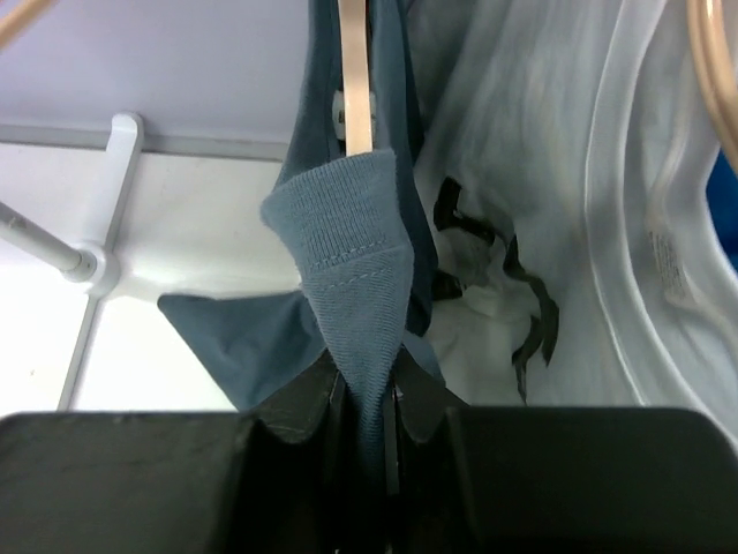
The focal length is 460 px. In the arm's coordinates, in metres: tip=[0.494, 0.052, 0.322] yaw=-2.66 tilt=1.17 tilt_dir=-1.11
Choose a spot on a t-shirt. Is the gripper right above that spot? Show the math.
T-shirt: pixel (346, 254)
Going straight down, the gripper lands at: (365, 338)
Gap right in the image ≈ -0.005 m
Gap up in the image ≈ 0.008 m
Image right, in the arm's axes = (cos(yaw), sin(yaw)) = (cos(-2.66), sin(-2.66)) = (-0.886, -0.463)
Image up, in the arm's axes = (-sin(yaw), cos(yaw)) = (0.463, -0.886)
Move = gap right * image right + gap up * image up = -0.005 * (-0.886, -0.463) + 0.008 * (0.463, -0.886) = (0.008, -0.005) m
Target = tip + move = (0.494, 0.052) + (0.008, -0.005) = (0.502, 0.047) m
Length of the move = sqrt(0.008^2 + (-0.005)^2) = 0.009 m
Lined up (within 0.02 m)? 0.009 < 0.02, so yes
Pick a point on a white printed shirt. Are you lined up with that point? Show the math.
White printed shirt: pixel (519, 231)
Going straight down, the gripper lands at: (365, 338)
Gap right in the image ≈ 0.091 m
Gap up in the image ≈ 0.080 m
Image right, in the arm's axes = (cos(yaw), sin(yaw)) = (cos(-2.66), sin(-2.66)) = (-0.886, -0.463)
Image up, in the arm's axes = (-sin(yaw), cos(yaw)) = (0.463, -0.886)
Move = gap right * image right + gap up * image up = 0.091 * (-0.886, -0.463) + 0.080 * (0.463, -0.886) = (-0.044, -0.113) m
Target = tip + move = (0.494, 0.052) + (-0.044, -0.113) = (0.450, -0.061) m
Length of the move = sqrt((-0.044)^2 + (-0.113)^2) = 0.121 m
Lined up (within 0.02 m)? 0.121 >= 0.02, so no
